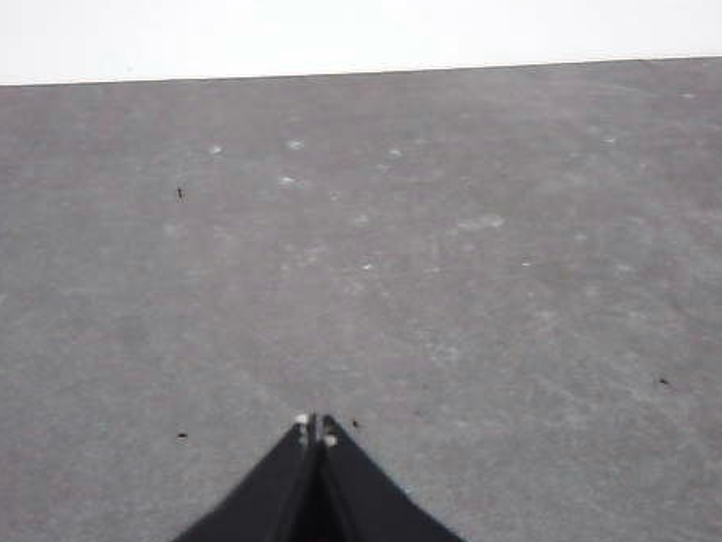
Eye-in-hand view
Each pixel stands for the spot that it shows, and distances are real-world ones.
How far is it from pixel [362, 78] over to pixel [336, 406]? A rough figure will do. 52 centimetres
Camera distance of pixel [336, 406]? A rough figure will do. 32 centimetres
What's the length of the vector from pixel [449, 361] to pixel [479, 245]? A rough figure will do. 12 centimetres
